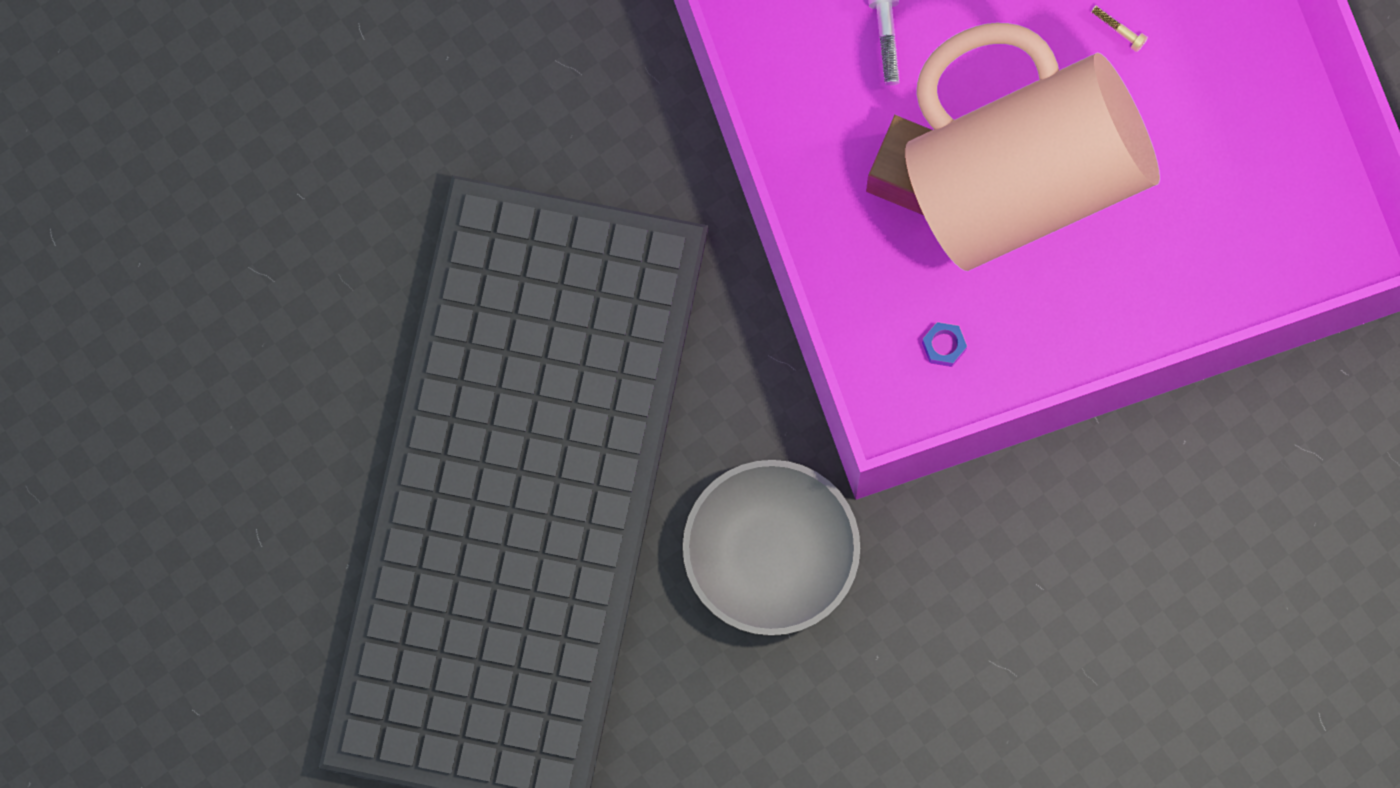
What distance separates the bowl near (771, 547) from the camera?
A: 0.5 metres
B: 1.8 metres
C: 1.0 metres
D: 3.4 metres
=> B
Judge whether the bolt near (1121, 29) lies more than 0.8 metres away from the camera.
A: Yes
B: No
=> A
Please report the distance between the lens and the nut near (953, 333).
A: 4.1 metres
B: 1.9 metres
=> B
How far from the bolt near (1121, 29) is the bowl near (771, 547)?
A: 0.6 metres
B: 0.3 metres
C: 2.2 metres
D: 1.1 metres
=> B
